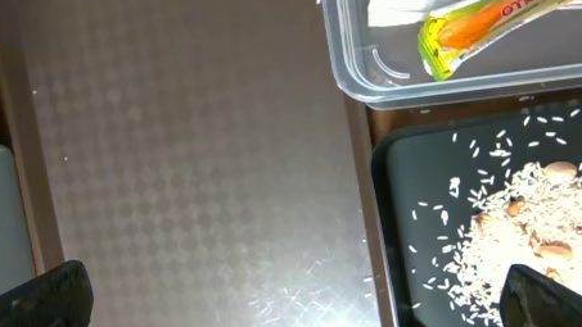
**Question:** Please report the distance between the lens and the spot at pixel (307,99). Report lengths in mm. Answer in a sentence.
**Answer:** From the lens, the spot at pixel (307,99) is about 304 millimetres away.

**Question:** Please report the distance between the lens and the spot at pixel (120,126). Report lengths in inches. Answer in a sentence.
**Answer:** The distance from the camera to the spot at pixel (120,126) is 13.5 inches.

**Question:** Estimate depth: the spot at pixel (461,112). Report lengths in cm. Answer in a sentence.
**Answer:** The spot at pixel (461,112) has a depth from the camera of 28.1 centimetres.

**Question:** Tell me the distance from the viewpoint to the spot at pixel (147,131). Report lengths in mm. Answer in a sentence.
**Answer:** The distance from the camera to the spot at pixel (147,131) is 338 millimetres.

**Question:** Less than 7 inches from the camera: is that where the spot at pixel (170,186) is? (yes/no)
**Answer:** no

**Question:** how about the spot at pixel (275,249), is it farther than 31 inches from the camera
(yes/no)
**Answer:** no

